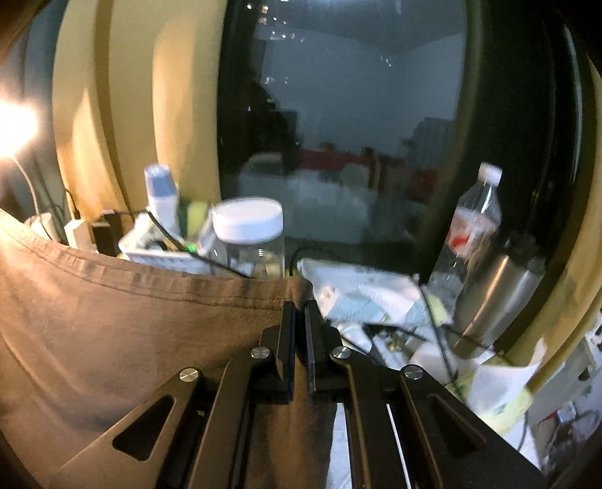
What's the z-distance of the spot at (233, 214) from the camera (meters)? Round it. 0.20 meters
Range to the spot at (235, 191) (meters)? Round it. 0.46 meters
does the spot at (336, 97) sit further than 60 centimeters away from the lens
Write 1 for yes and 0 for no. 0
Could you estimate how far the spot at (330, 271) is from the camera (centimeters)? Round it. 25 centimeters
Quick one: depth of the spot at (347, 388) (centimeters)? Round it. 6 centimeters
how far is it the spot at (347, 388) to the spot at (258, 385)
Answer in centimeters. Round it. 3 centimeters
